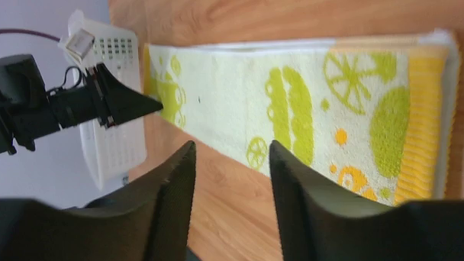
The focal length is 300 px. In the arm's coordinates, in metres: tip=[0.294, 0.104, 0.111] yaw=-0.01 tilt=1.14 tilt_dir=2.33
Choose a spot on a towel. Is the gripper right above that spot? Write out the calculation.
Towel: pixel (359, 106)
Going straight down, the gripper lands at: (353, 125)
Offset right in the image ≈ 0.004 m
Offset up in the image ≈ 0.014 m
Image right, in the arm's axes = (cos(yaw), sin(yaw)) = (cos(-0.01), sin(-0.01)) = (1.000, -0.010)
Image up, in the arm's axes = (-sin(yaw), cos(yaw)) = (0.010, 1.000)
Move = offset right × image right + offset up × image up = 0.004 × (1.000, -0.010) + 0.014 × (0.010, 1.000) = (0.004, 0.014) m
Goal = tip + move = (0.294, 0.104) + (0.004, 0.014) = (0.298, 0.118) m
Length of the move = √(0.004² + 0.014²) = 0.015 m
Lined up (within 0.02 m)? 0.015 < 0.02, so yes
